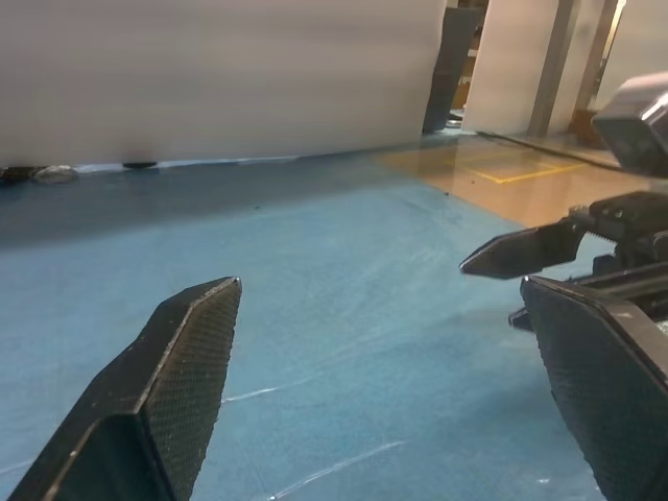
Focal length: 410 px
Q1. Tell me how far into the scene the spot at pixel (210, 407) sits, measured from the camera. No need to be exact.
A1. Close to 8 centimetres.

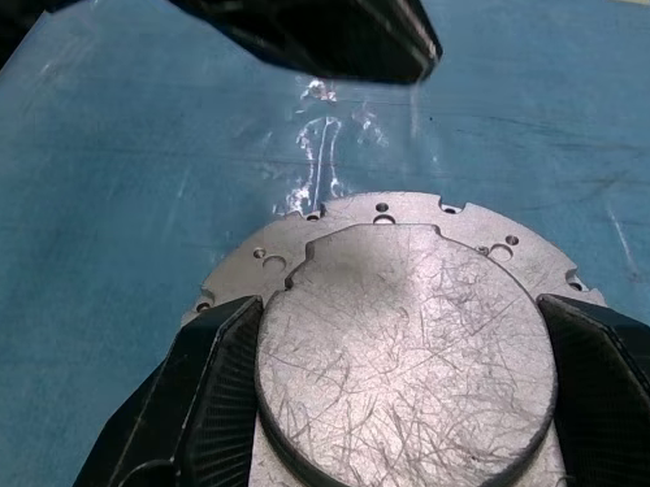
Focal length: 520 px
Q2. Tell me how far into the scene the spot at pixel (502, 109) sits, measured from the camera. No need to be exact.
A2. Close to 19 centimetres.

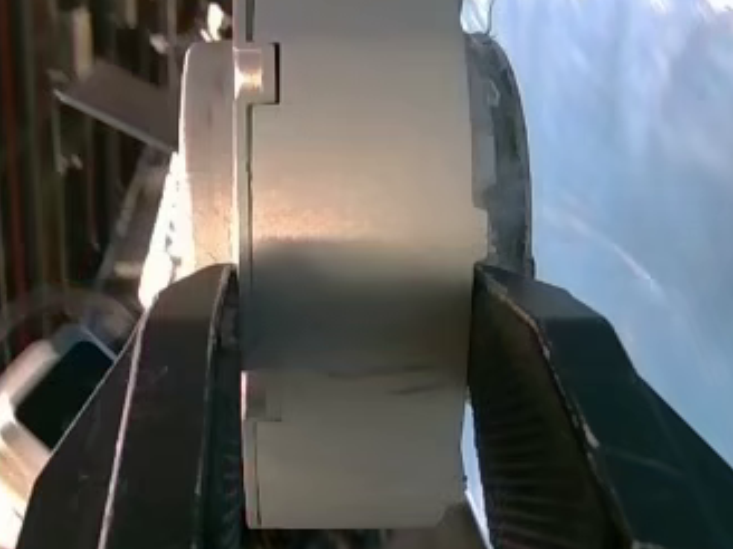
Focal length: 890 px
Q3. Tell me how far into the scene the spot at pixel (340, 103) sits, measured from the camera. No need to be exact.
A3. Close to 9 centimetres.

